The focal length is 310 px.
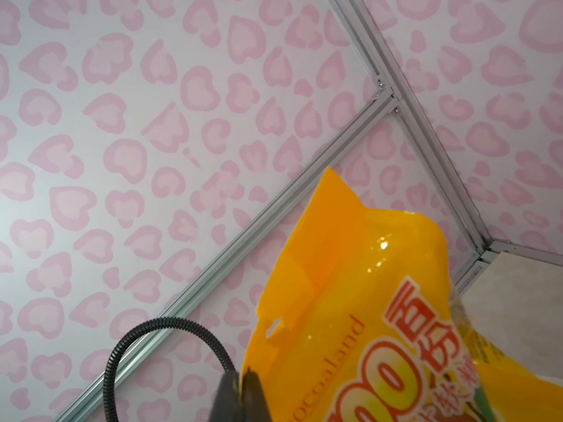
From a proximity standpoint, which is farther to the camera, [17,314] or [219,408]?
[17,314]

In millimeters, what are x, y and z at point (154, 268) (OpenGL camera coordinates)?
(-232, -99, -537)

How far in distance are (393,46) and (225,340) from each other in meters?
0.61

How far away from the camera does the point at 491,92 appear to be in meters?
0.54

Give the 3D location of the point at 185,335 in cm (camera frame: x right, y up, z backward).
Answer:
(-18.6, -22.5, -57.6)

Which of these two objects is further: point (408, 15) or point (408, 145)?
point (408, 145)

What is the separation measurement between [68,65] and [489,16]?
61.4 cm

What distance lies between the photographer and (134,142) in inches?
19.63

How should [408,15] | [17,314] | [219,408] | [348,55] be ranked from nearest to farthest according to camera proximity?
[219,408], [17,314], [408,15], [348,55]

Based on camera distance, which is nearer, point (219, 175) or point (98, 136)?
point (98, 136)

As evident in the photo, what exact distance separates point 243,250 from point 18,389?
0.45m

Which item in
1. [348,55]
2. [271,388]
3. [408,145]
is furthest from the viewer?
[408,145]

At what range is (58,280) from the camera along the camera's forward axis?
1.566 ft

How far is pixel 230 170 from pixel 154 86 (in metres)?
0.19

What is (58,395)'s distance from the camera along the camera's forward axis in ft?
1.63

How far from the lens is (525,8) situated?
1.437 ft

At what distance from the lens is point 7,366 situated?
459mm

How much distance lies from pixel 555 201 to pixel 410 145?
0.24 meters

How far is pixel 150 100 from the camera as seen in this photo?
50.0 centimetres

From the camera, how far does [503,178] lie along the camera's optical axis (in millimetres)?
645

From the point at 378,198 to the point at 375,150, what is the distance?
0.310 feet

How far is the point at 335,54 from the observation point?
61.3 cm

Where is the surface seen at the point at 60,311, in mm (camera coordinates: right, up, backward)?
(-380, -163, -484)
